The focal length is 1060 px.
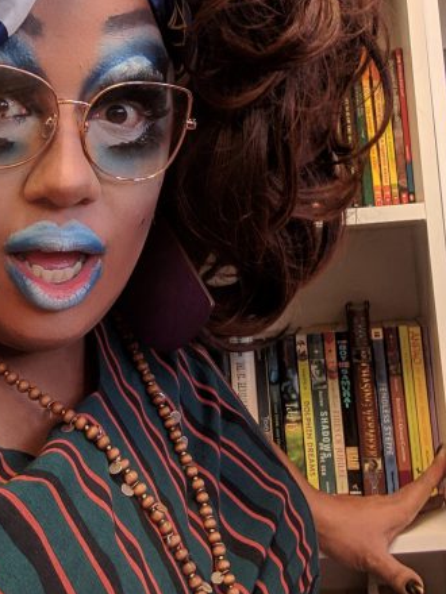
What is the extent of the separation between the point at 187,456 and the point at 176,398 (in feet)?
0.29

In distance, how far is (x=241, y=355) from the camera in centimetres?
157

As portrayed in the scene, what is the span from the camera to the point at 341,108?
1017 mm

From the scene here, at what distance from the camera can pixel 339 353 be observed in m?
1.58

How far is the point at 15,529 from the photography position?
0.65 m

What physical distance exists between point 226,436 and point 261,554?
13 cm

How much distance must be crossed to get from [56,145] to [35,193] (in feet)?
0.12

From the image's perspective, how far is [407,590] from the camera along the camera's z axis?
1.29 metres

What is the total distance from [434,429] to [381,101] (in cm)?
48

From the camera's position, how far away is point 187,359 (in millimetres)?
1033

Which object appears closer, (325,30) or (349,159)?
(325,30)

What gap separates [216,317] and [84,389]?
0.25 metres

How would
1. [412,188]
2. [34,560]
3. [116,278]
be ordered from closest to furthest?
[34,560], [116,278], [412,188]

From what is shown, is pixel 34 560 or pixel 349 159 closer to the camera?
pixel 34 560

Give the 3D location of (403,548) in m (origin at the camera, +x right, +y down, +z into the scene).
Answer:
(0.23, 0.31, 1.37)

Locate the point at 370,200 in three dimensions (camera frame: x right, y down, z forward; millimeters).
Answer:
(213, -139, 1513)

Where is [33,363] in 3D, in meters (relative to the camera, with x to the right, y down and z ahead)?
(-0.14, 0.05, 0.81)

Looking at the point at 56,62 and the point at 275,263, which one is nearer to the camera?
the point at 56,62

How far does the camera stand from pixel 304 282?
3.64ft

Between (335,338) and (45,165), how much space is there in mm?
936

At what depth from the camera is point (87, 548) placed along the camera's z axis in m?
0.68

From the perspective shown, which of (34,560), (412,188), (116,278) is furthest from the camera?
(412,188)

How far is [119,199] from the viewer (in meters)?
0.75
